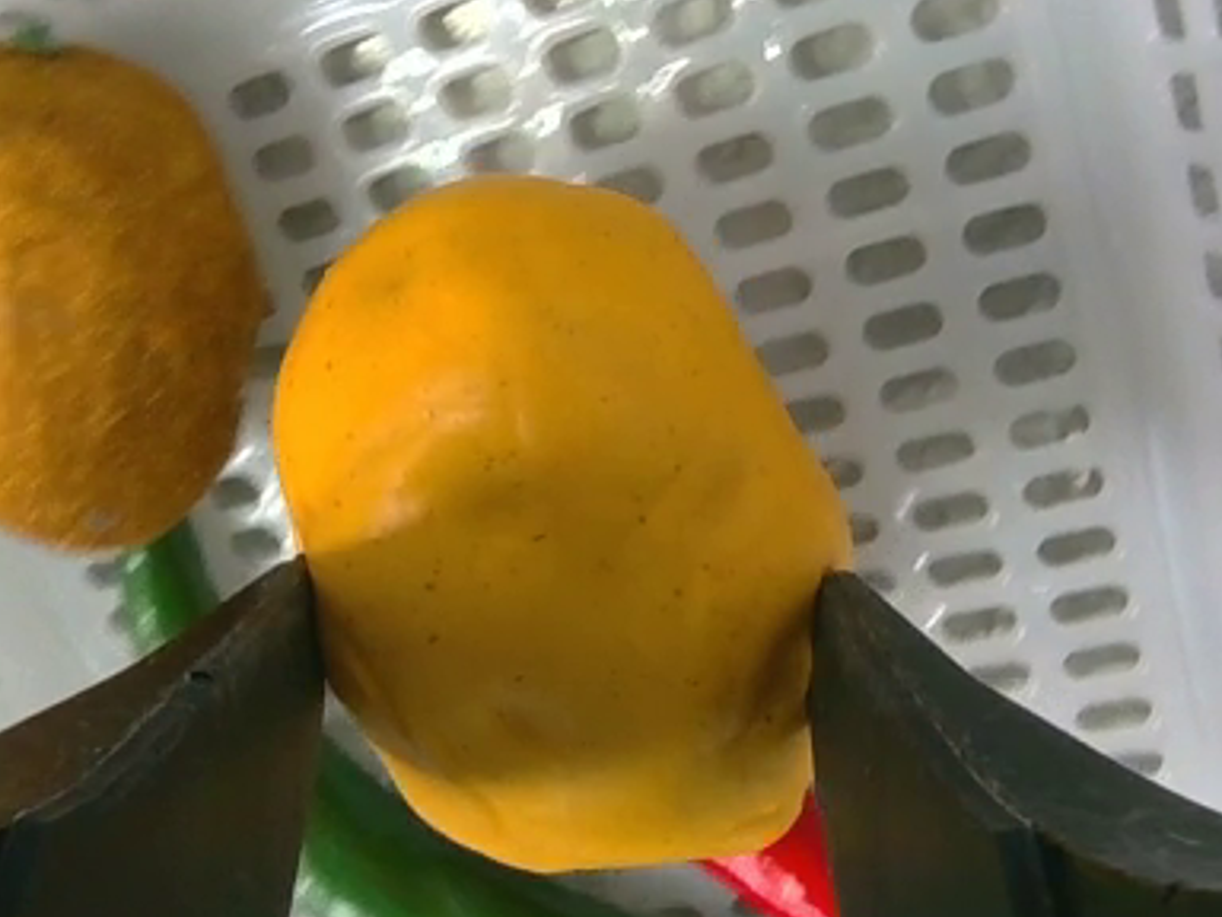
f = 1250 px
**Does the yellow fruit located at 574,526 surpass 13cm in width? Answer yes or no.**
no

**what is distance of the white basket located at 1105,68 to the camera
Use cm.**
15.3cm

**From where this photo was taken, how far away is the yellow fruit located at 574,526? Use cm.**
12.4cm

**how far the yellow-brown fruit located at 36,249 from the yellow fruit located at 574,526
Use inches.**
3.0in

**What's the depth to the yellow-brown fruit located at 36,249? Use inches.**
5.9in

